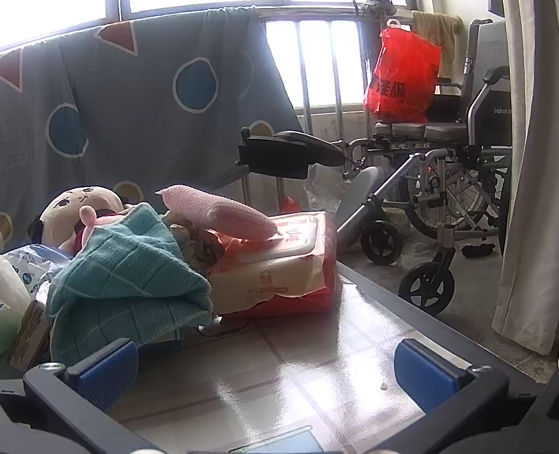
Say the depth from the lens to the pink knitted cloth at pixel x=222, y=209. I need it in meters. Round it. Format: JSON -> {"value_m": 0.39}
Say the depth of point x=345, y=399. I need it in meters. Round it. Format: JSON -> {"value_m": 0.26}
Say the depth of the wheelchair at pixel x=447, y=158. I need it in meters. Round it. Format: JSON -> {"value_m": 1.05}
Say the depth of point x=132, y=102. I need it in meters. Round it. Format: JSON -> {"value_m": 1.47}
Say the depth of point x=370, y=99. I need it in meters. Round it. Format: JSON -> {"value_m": 1.34}
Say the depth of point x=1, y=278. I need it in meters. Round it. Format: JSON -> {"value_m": 0.35}
